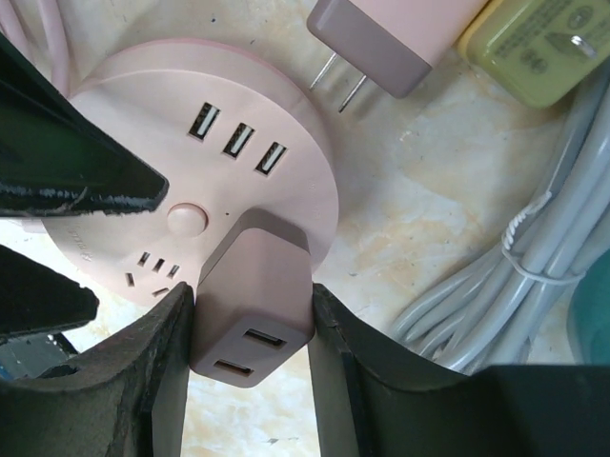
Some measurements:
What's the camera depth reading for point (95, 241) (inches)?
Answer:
5.8 in
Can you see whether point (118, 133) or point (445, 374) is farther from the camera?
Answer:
point (118, 133)
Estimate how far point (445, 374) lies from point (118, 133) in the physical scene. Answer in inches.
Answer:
4.3 in
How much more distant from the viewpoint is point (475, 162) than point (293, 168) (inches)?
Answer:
1.4 in
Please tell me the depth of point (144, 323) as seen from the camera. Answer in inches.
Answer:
3.9 in
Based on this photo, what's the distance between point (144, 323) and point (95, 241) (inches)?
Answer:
2.5 in
